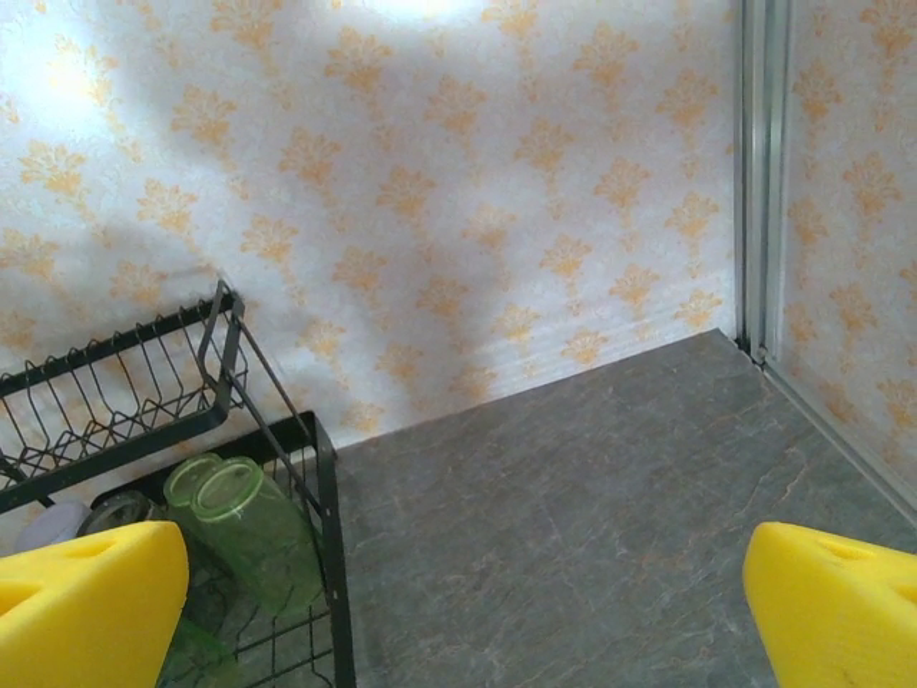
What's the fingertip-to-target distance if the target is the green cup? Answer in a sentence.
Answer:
Right now, the green cup is 414 millimeters from the gripper tips.
